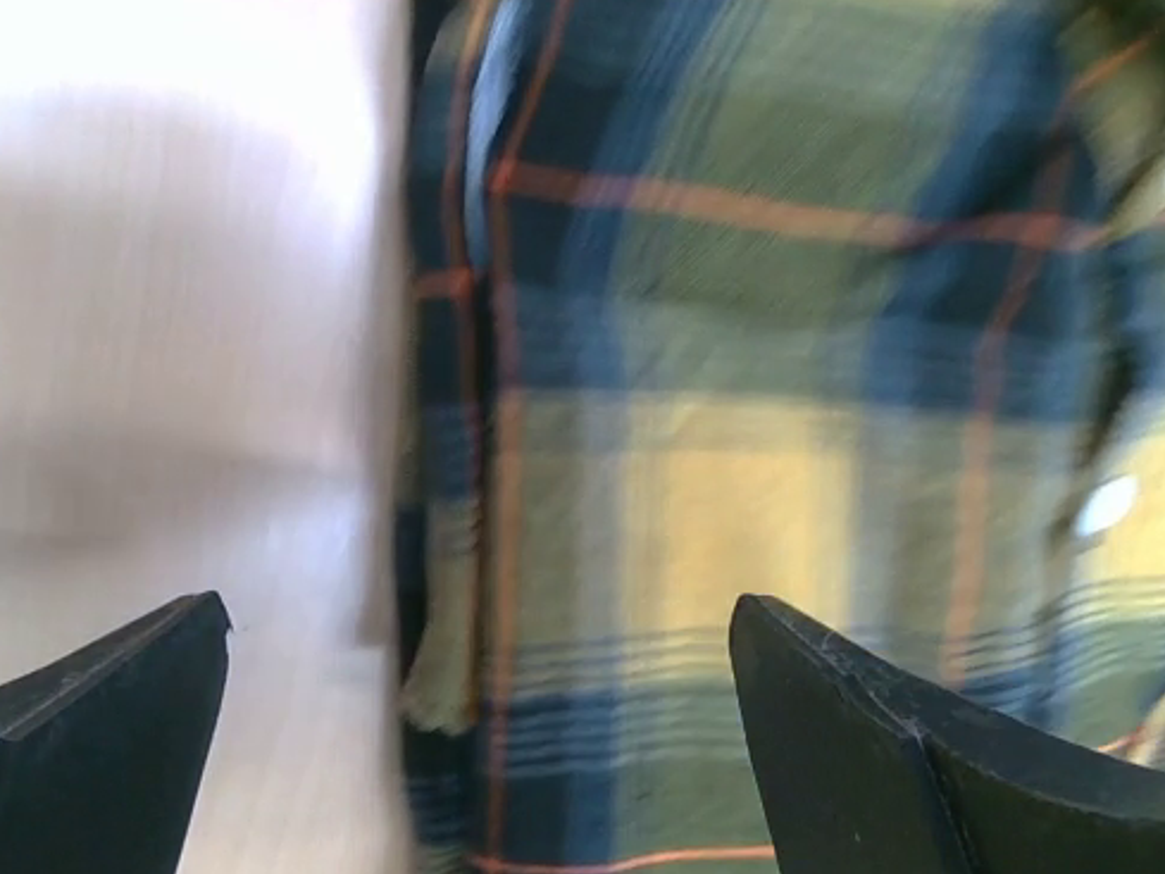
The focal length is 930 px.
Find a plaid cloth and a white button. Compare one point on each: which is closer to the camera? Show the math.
Plaid cloth: at (785, 320), depth ≈ 18.1 cm
White button: at (1113, 498), depth ≈ 21.4 cm
Comparison: 18.1 < 21.4
Answer: plaid cloth
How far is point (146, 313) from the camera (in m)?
0.154
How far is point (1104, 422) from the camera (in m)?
0.207
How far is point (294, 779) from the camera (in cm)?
19.2
